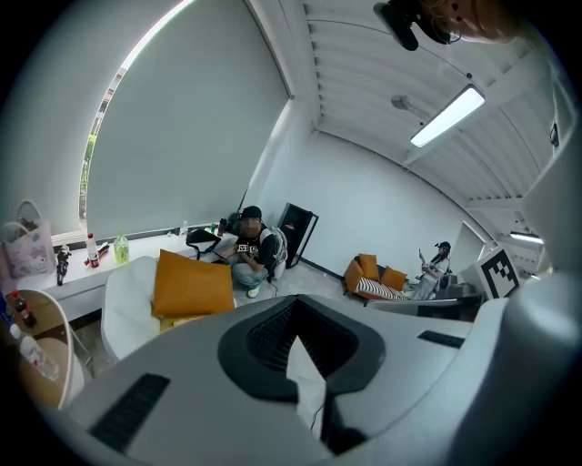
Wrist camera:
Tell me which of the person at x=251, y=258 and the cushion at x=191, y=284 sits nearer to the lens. The cushion.
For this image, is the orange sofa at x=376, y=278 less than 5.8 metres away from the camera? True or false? True.
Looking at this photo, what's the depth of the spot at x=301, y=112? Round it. 1.7 metres.
